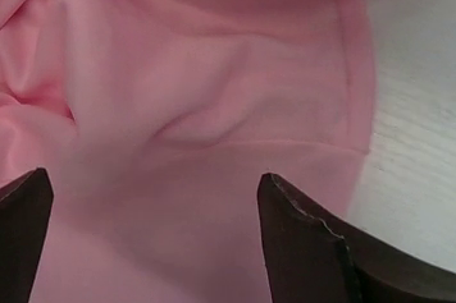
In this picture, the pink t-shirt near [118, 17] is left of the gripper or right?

Left

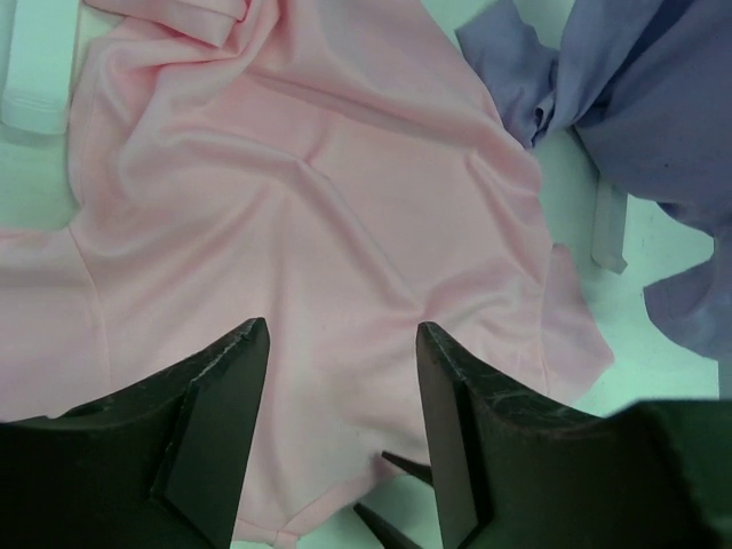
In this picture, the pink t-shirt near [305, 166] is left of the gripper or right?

Left

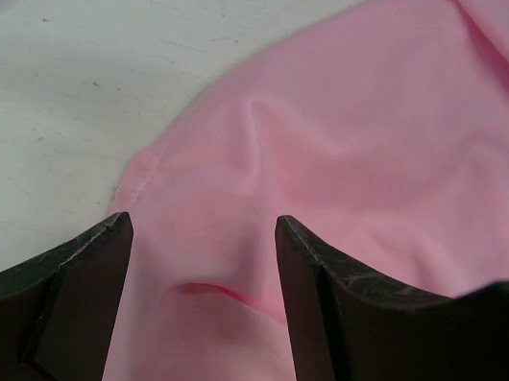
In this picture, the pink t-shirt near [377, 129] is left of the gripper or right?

Right

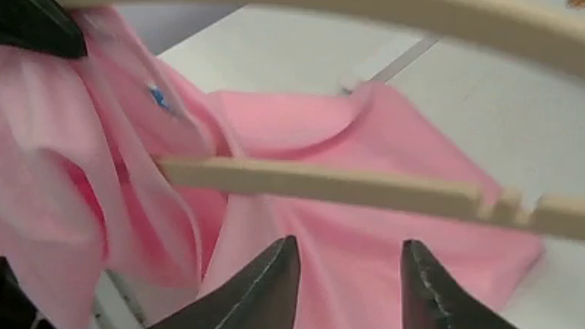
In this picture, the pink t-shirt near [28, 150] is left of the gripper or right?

Left

